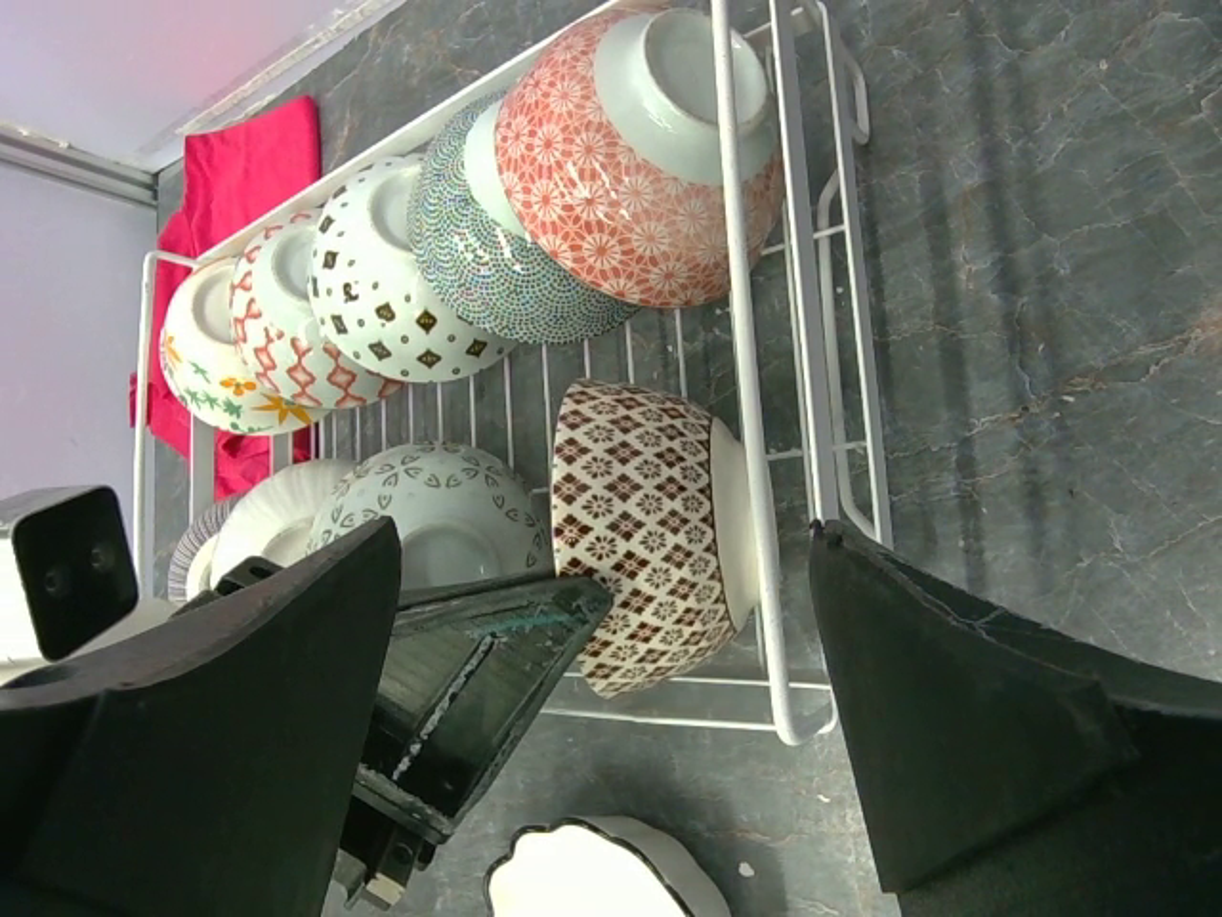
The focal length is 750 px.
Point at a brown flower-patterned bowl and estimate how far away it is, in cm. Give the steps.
Location: (652, 514)
Edges: (633, 387), (670, 675)
Size in pixels = √((670 - 633)² + (675 - 387)²) = 290 px
Real size ≈ 9.3 cm
Depth = focal length × real size / size in pixels = 750 × 9.3 / 290 = 24.1 cm
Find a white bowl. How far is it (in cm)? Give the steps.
Location: (287, 352)
Edges: (257, 234), (337, 407)
Size in pixels = √((337 - 257)² + (407 - 234)²) = 191 px
Real size ≈ 9.7 cm
Depth = focal length × real size / size in pixels = 750 × 9.7 / 191 = 38.1 cm
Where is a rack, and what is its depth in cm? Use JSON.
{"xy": [461, 409], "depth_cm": 47.3}
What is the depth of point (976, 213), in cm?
29.8
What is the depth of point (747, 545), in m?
0.23
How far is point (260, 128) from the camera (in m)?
0.63
